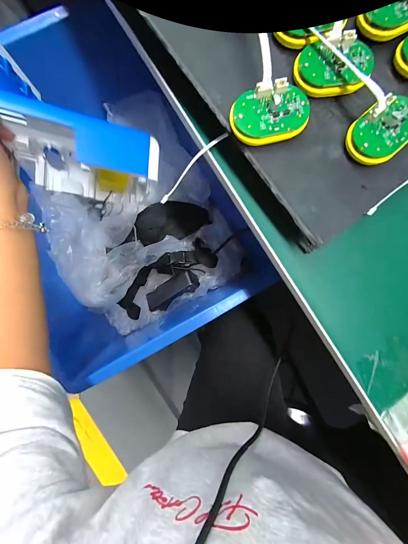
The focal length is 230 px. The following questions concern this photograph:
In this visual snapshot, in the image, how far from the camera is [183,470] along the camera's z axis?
0.738 feet

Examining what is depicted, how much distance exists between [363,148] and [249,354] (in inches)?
15.54

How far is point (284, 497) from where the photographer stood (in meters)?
0.199

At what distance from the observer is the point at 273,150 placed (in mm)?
171

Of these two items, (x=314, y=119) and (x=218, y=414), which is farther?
(x=218, y=414)

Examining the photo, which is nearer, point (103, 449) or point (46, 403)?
point (46, 403)

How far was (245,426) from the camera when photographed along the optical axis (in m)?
0.325

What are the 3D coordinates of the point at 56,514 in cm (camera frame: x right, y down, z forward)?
(-9.6, 15.7, 15.2)

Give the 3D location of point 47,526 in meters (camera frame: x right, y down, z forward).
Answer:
(-0.096, 0.157, 0.144)

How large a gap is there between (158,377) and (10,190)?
825 millimetres

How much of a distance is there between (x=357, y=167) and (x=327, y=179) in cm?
2.3

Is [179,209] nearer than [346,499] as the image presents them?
No

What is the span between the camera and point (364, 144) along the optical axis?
0.164 metres

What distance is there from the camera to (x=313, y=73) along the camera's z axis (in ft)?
0.535

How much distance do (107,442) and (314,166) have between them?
3.633 feet

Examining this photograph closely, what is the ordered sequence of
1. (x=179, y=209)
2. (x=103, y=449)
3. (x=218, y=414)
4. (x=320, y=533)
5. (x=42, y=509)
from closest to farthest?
(x=42, y=509), (x=320, y=533), (x=218, y=414), (x=179, y=209), (x=103, y=449)

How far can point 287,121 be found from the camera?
160mm

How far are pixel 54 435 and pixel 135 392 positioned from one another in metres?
0.792

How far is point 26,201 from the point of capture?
0.264 m

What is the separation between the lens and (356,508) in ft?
0.705

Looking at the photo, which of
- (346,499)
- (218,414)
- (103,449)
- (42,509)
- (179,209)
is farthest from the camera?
(103,449)

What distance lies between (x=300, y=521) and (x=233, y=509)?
54 millimetres

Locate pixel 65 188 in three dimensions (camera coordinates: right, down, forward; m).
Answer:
(-0.197, -0.119, 0.331)
